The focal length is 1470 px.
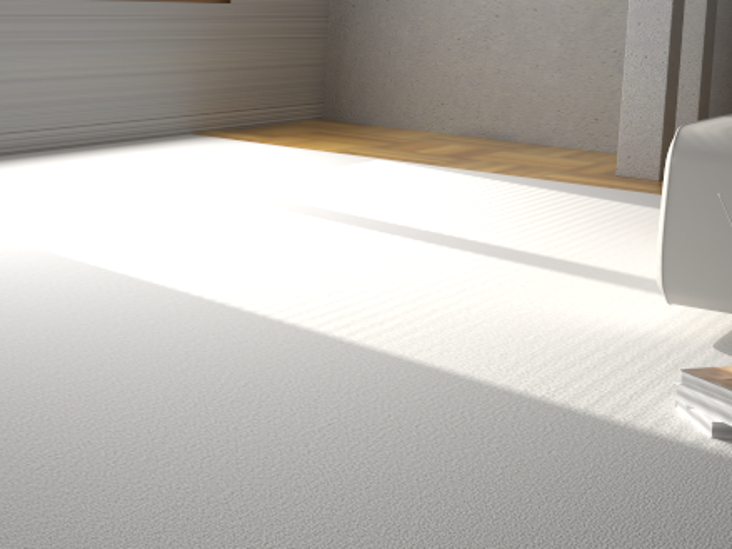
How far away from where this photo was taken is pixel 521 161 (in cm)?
720

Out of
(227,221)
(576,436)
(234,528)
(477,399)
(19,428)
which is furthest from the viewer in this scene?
(227,221)

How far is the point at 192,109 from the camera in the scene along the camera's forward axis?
734cm

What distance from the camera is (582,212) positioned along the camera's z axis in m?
5.68

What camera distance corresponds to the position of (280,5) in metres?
7.96

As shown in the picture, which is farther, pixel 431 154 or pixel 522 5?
pixel 522 5

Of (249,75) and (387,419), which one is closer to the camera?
(387,419)

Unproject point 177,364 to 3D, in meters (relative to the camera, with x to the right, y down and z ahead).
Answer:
(-0.40, 0.19, 3.15)

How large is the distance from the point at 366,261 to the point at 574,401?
4.61 feet

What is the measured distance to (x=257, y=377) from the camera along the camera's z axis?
10.2 ft

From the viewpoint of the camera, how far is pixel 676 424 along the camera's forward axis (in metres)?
3.02

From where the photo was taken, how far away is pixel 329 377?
3142 millimetres

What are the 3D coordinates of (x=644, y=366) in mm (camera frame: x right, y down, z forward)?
(624, 199, 3450)

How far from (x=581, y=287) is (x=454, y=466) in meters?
1.71

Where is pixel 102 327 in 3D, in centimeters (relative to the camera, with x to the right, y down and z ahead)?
(-61, 12, 340)

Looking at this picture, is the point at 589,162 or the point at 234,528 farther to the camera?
the point at 589,162

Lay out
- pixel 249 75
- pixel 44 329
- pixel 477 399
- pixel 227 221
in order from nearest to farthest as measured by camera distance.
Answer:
pixel 477 399 < pixel 44 329 < pixel 227 221 < pixel 249 75

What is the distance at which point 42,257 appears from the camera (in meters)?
4.12

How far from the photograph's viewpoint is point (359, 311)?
3772 mm

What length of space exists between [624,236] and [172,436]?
2.85 meters

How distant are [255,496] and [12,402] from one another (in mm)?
622

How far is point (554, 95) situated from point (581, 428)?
5.18 meters

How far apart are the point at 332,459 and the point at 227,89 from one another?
17.0 feet
